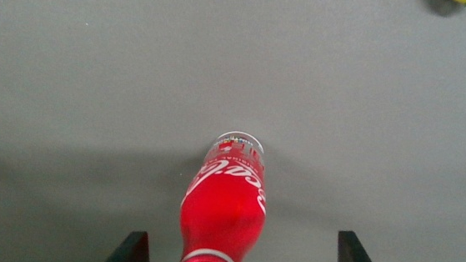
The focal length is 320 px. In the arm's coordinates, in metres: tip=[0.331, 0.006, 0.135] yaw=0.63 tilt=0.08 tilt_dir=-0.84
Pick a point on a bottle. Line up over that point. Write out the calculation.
Bottle: at (223, 204)
Going straight down, the gripper lands at: (239, 237)
Error right in the image ≈ -0.007 m
Error up in the image ≈ 0.018 m
Image right, in the arm's axes = (cos(yaw), sin(yaw)) = (cos(0.63), sin(0.63)) = (0.808, 0.589)
Image up, in the arm's axes = (-sin(yaw), cos(yaw)) = (-0.589, 0.808)
Move = error right × image right + error up × image up = -0.007 × (0.808, 0.589) + 0.018 × (-0.589, 0.808) = (-0.016, 0.010) m
Target = tip + move = (0.331, 0.006) + (-0.016, 0.010) = (0.315, 0.016) m
Length of the move = √((-0.016)² + 0.010²) = 0.019 m
Lined up already (within 0.02 m)? 0.019 < 0.02, so yes
